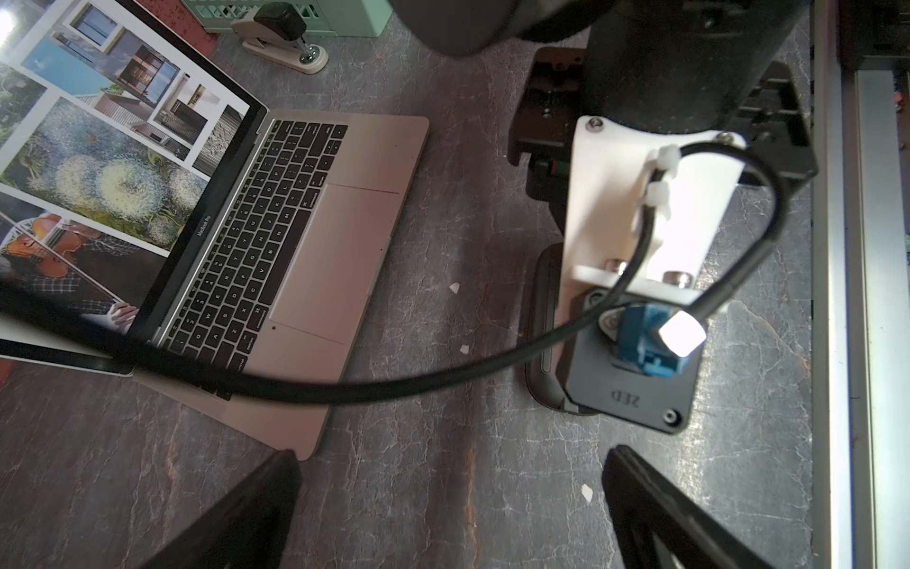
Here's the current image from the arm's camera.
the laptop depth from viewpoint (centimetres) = 34.0
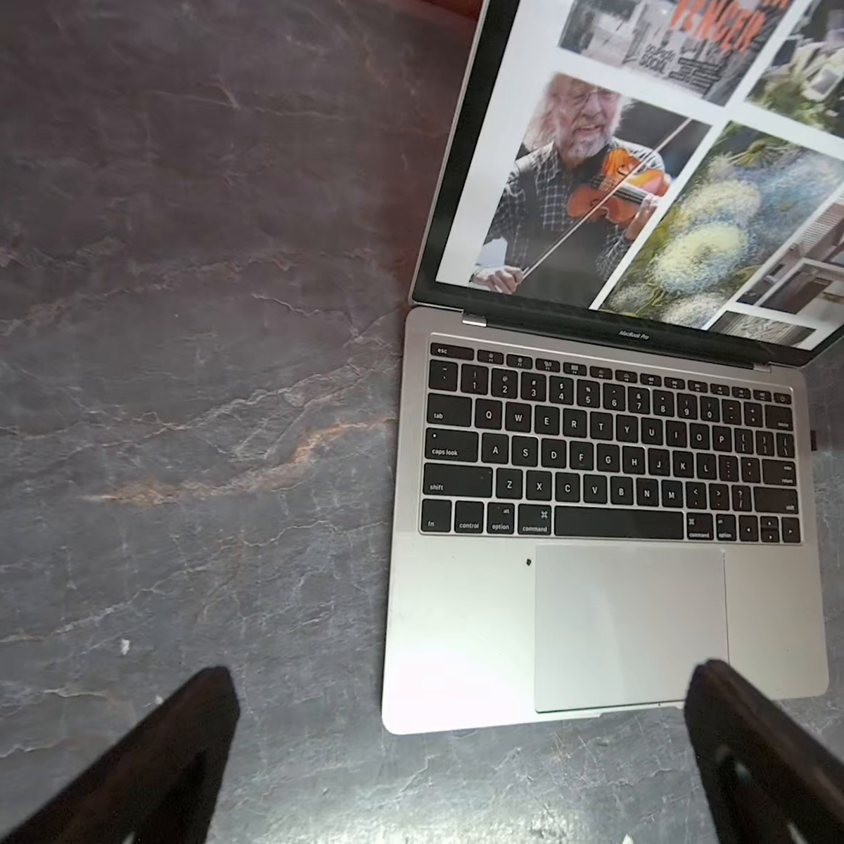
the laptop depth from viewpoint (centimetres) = 22.4
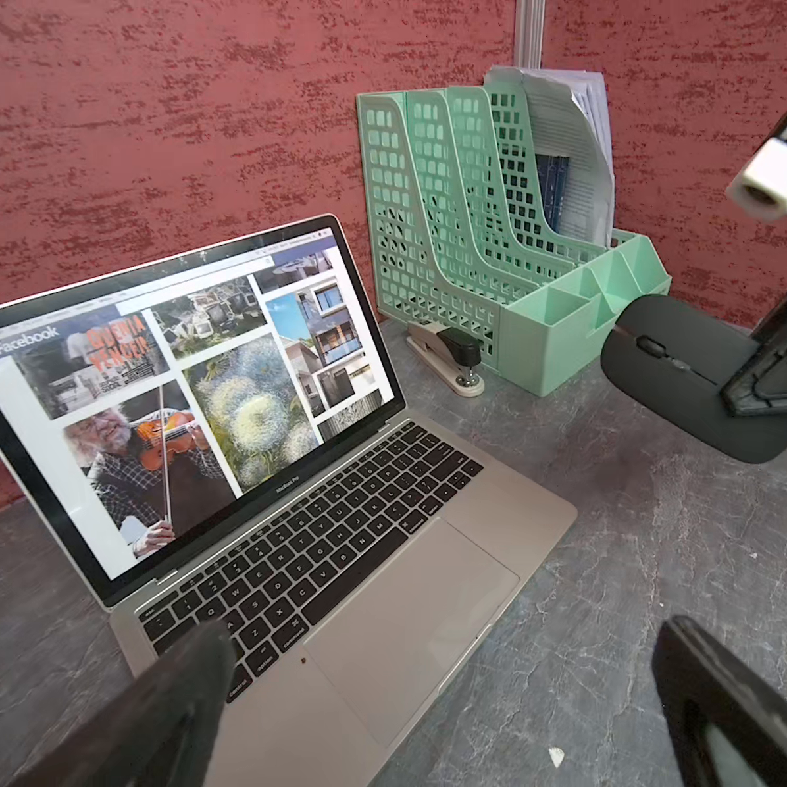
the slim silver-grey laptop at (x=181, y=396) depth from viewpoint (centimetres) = 35.5
